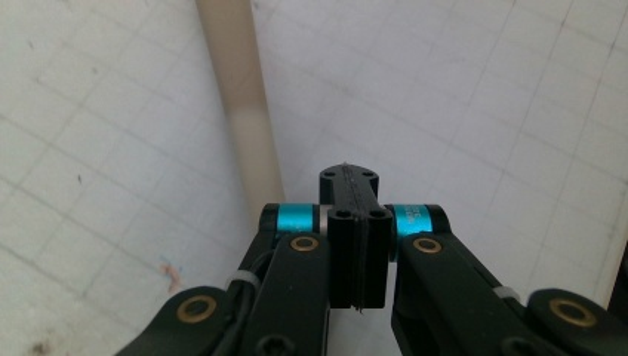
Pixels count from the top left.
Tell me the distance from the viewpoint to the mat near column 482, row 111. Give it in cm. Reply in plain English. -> Approximately 13.6 cm.
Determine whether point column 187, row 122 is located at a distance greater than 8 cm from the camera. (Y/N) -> Y
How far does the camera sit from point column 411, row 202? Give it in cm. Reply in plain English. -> Point column 411, row 202 sits about 12.6 cm away.
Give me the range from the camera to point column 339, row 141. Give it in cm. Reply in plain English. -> Depth: 13.1 cm.
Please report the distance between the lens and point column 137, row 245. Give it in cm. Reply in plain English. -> Point column 137, row 245 sits about 12.0 cm away.
